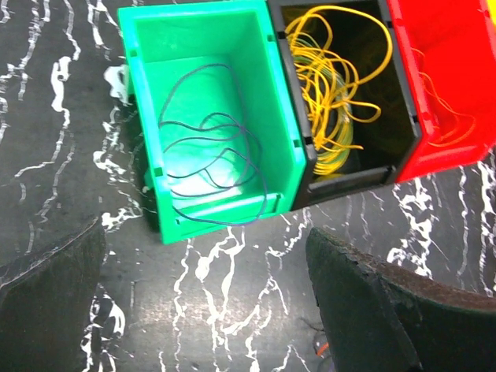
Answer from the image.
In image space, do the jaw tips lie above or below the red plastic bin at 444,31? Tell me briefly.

In the photo, the jaw tips are below the red plastic bin at 444,31.

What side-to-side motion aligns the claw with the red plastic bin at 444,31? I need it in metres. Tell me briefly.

About 0.263 m right.

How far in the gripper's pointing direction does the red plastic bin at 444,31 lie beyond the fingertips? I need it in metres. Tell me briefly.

Close to 0.286 m.

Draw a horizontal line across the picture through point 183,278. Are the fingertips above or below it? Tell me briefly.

The fingertips appear above point 183,278 in the picture.

